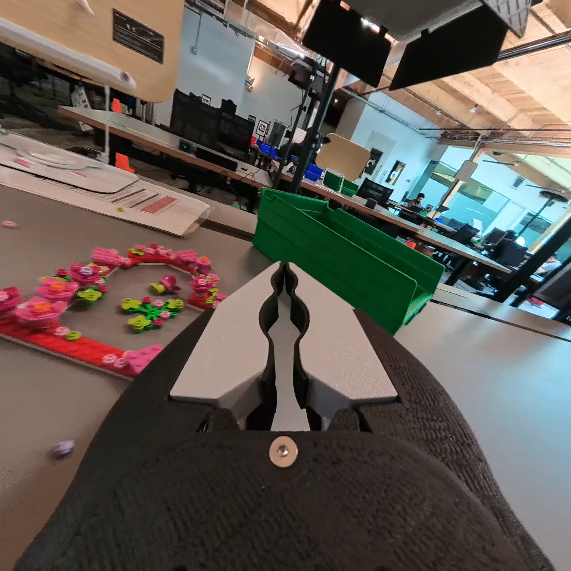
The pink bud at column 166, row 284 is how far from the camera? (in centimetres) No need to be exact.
25 cm
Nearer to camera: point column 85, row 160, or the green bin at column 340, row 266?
the green bin at column 340, row 266
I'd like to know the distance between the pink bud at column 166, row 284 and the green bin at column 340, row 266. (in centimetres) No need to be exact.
21 cm
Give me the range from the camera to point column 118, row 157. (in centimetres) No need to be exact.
257 cm
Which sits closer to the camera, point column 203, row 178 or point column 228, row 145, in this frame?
point column 203, row 178
